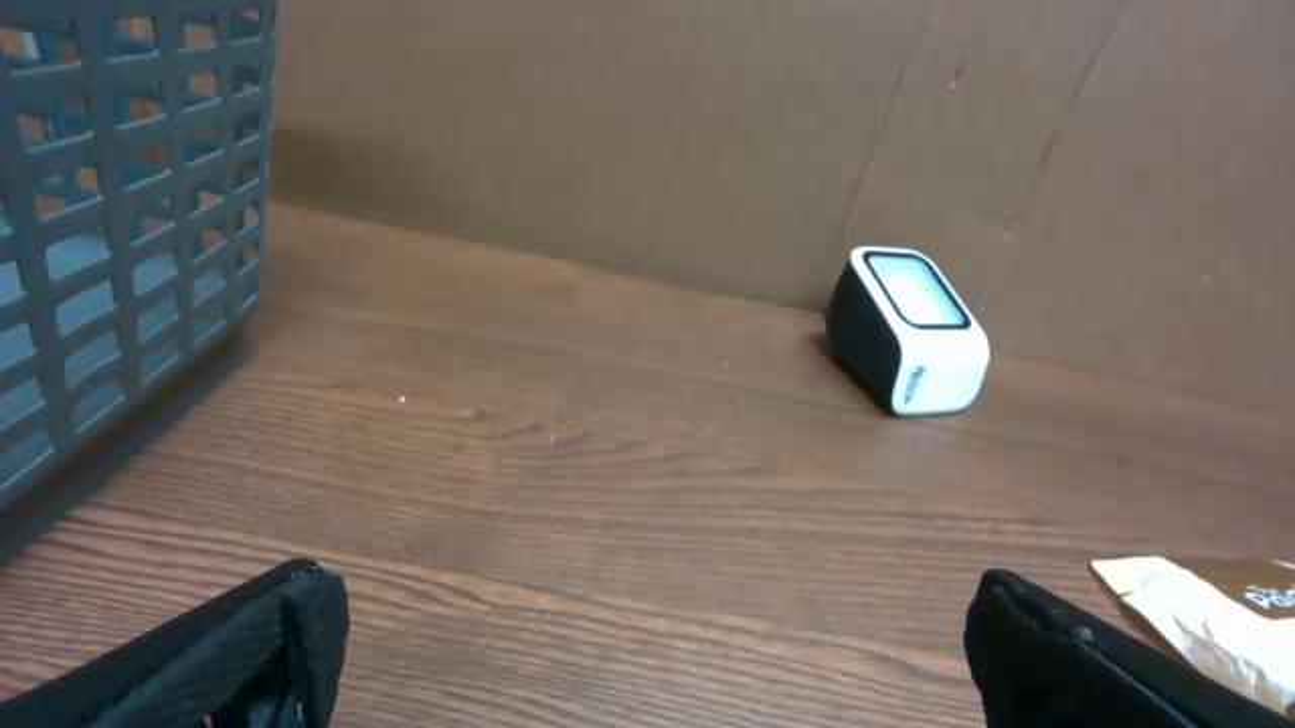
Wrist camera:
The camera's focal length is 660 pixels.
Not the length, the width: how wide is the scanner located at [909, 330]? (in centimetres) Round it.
14 centimetres.
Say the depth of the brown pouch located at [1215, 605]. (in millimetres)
338 millimetres.
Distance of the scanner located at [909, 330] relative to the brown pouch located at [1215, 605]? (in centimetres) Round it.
23 centimetres.
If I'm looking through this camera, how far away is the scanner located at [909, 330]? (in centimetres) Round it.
48 centimetres.
